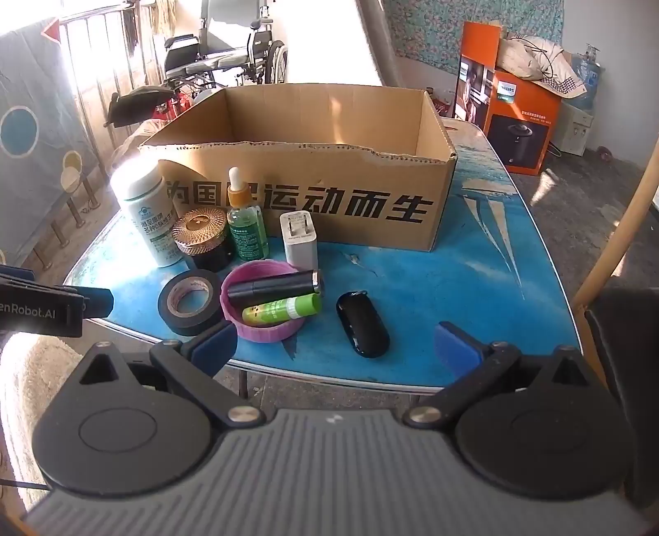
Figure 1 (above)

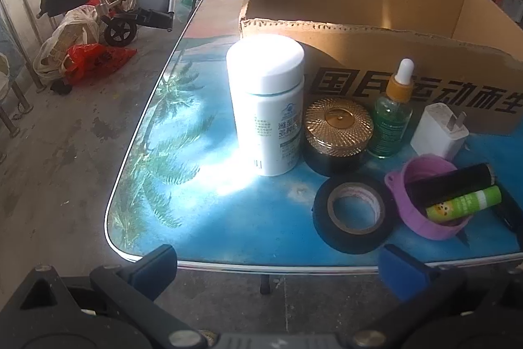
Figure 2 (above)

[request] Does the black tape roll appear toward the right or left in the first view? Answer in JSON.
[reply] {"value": "left"}
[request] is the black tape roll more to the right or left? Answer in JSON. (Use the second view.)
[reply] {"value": "right"}
